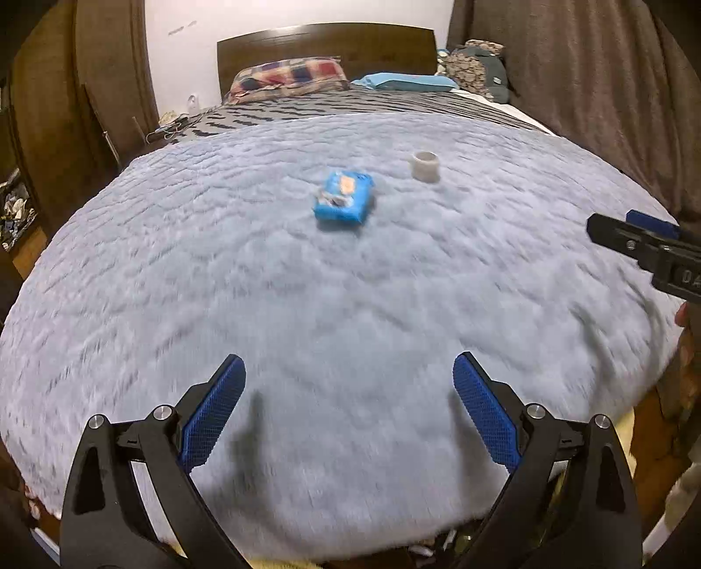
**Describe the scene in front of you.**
I'm looking across a bed covered with a fluffy, pale bluish-grey blanket, with a small blue packet and a small whitish cylindrical object lying on it. Pillows rest near a dark wooden headboard at the far end, and a brown curtain hangs on the right. My two open gripper fingers with blue pads are in the foreground, and part of another similar gripper shows at the right edge.

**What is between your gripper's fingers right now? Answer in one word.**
Nothing

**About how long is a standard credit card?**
A standard credit card is about 8.6 centimetres long.

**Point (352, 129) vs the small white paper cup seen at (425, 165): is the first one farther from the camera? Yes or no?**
yes

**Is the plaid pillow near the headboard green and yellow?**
No, the plaid pillow is mainly red and dark blue with lighter stripes.

